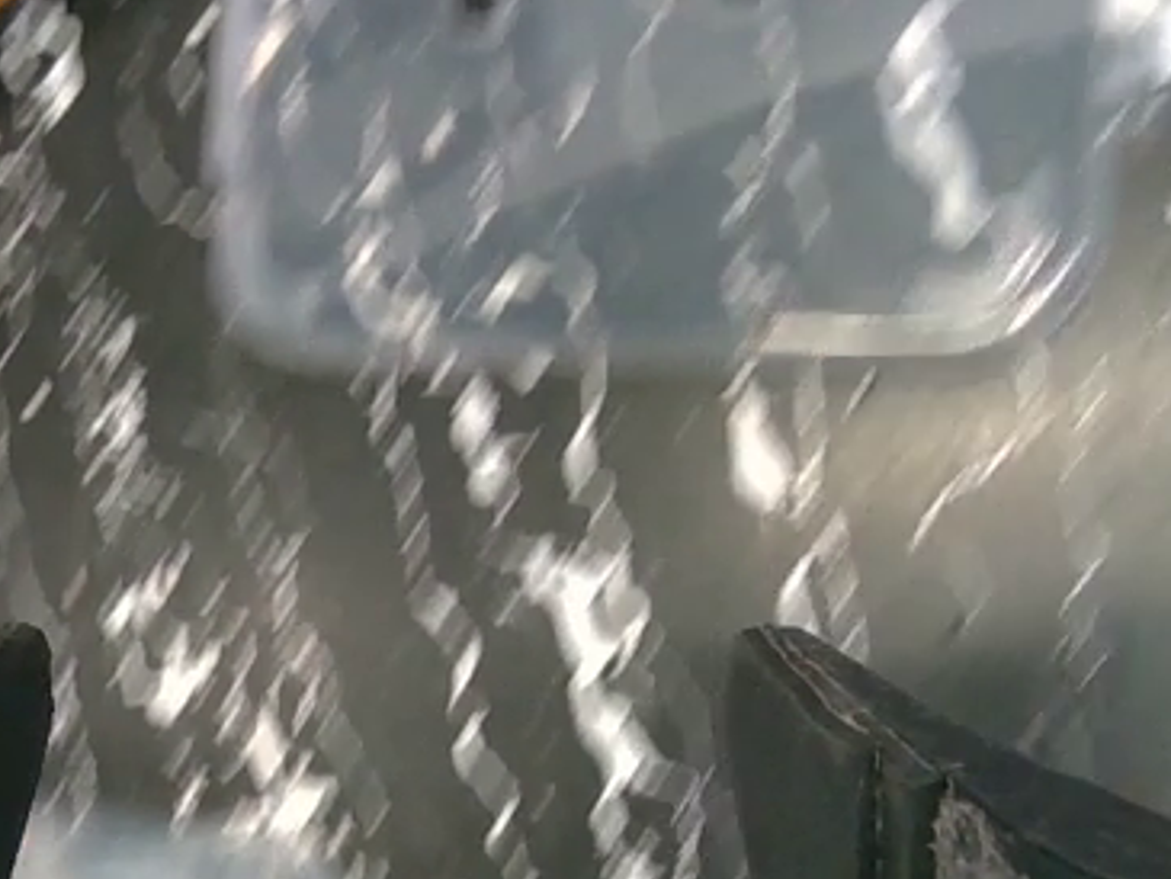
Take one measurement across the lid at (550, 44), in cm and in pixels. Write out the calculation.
Physical size ≈ 23.4 cm
Edges: (216, 44), (1095, 44)
Size in pixels = 1095 - 216 = 879 px
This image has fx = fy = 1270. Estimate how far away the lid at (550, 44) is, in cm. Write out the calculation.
Depth = focal length · physical size / size in pixels = 1270 · 23.4 / 879 = 33.8 cm
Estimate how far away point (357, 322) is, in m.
0.348
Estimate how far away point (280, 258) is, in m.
0.359
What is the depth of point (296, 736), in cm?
35.2
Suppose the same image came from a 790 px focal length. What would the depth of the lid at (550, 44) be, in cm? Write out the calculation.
Depth = focal length · physical size / size in pixels = 790 · 23.4 / 879 = 21.0 cm
